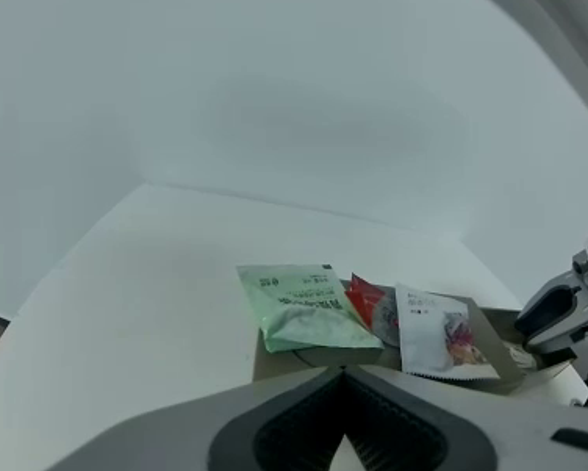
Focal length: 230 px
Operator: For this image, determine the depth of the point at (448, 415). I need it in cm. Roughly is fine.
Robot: 5 cm
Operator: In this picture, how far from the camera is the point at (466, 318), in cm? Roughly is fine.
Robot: 18 cm
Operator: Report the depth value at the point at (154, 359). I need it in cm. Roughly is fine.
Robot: 18 cm
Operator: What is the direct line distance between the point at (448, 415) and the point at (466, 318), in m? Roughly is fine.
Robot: 0.19 m
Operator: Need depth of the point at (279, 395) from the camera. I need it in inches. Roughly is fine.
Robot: 3 in
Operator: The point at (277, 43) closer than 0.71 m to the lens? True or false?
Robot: true
